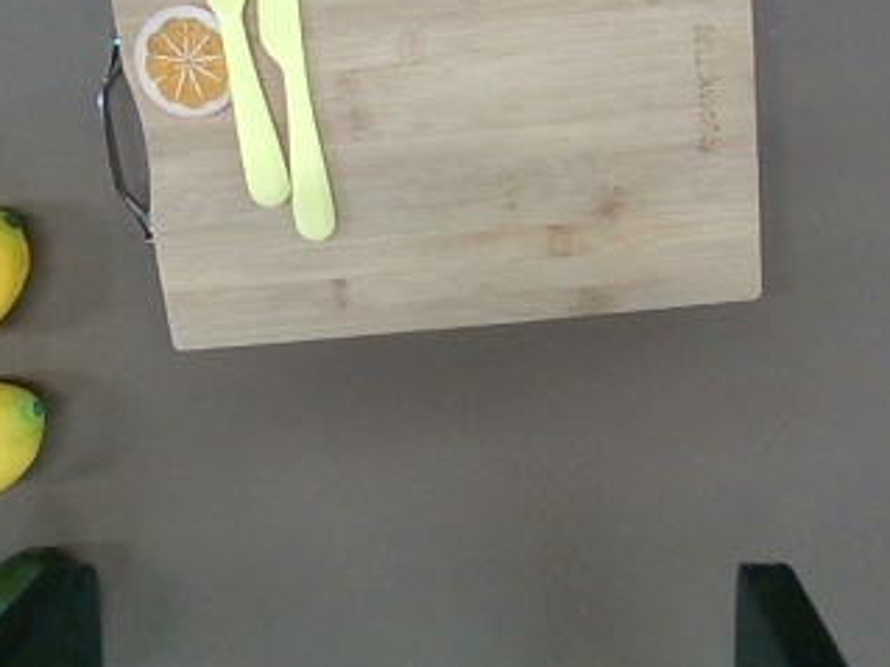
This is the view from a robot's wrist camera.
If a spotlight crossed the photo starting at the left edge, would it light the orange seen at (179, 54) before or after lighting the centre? before
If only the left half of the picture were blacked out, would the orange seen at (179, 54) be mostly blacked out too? yes
